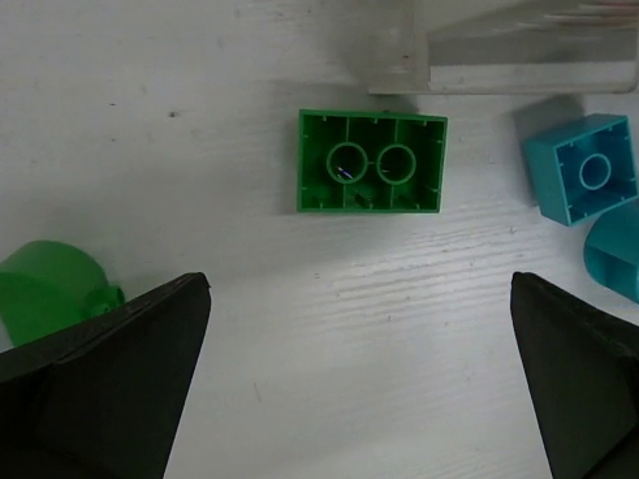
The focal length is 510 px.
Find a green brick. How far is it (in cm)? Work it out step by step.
Position in the image: (365, 162)
Edges: (299, 160), (443, 166)
Size in pixels = √((443 − 299)² + (166 − 160)²) = 144 px
Real size ≈ 4.6 cm
Depth = focal length × real size / size in pixels = 510 × 4.6 / 144 = 16.3 cm
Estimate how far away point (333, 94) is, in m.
0.175
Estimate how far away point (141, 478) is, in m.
0.110
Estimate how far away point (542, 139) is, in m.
0.188
